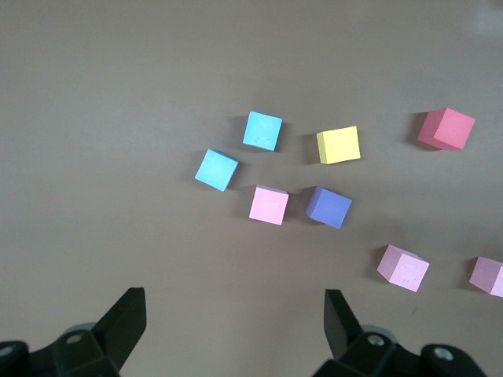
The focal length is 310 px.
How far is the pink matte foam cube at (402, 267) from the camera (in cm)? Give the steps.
Actual span ≈ 6.8 cm
Edge pixels: (395, 283), (410, 252)
Span in pixels = √((410 - 395)² + (283 - 252)²) = 34 px
Distance = focal length · actual span / span in pixels = 310 · 6.8 / 34 = 62.0 cm
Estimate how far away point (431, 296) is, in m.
0.659
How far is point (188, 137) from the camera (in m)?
0.619
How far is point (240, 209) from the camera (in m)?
0.636
